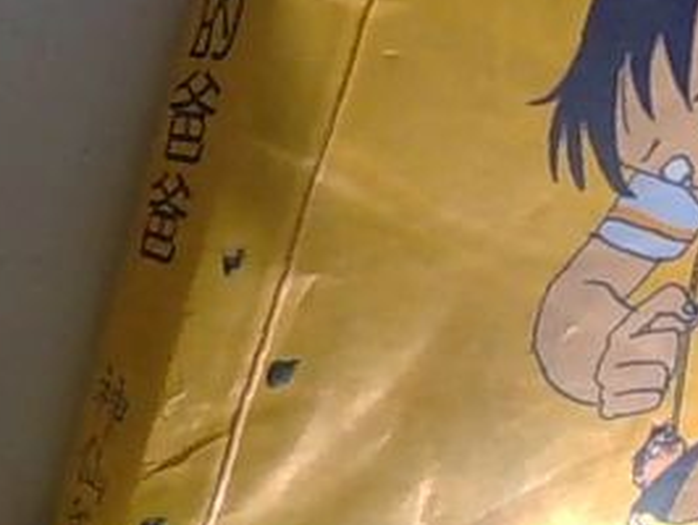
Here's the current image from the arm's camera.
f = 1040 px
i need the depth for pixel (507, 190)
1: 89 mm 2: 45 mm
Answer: 1
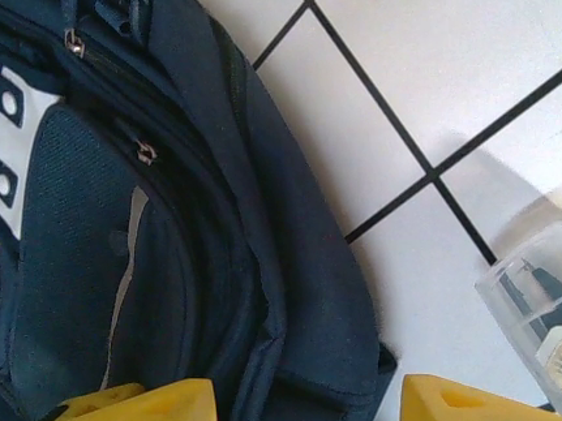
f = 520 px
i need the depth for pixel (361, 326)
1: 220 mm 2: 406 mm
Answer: 1
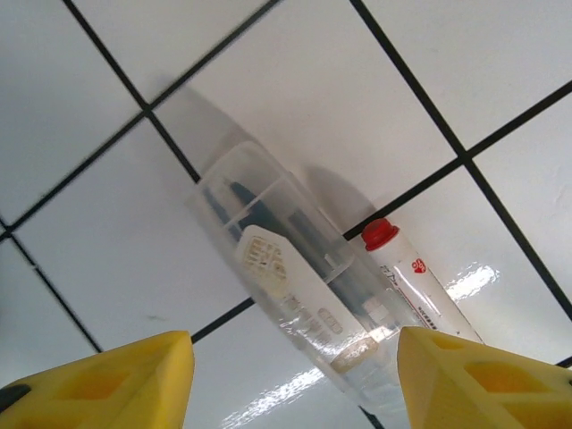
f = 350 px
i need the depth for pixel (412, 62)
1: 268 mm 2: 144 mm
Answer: 2
